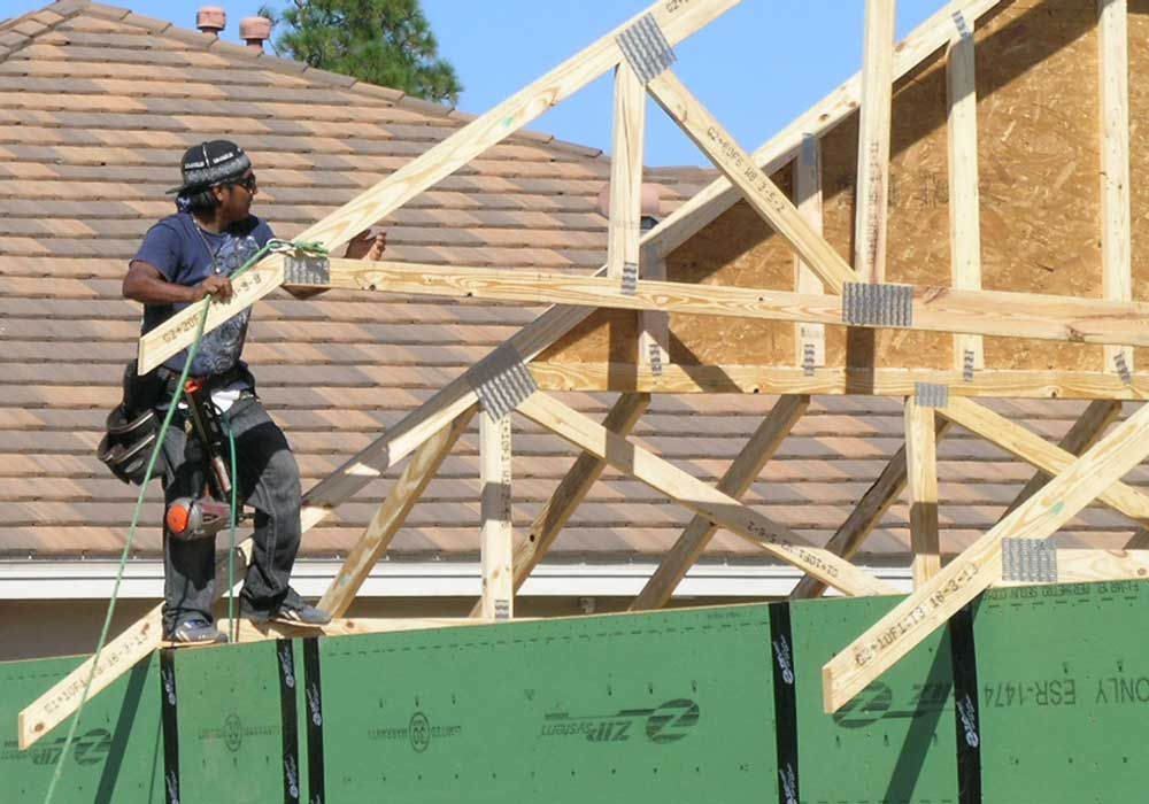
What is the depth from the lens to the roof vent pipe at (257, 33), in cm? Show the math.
Edge pixels: (258, 15), (258, 51)
Physical span across the line of sight: about 32.9 cm
Span in pixels = 51 - 15 = 36 px
Focal length: about 4400 px
Distance = focal length * physical span / span in pixels = 4400 * 32.9 / 36 = 4021.1 cm
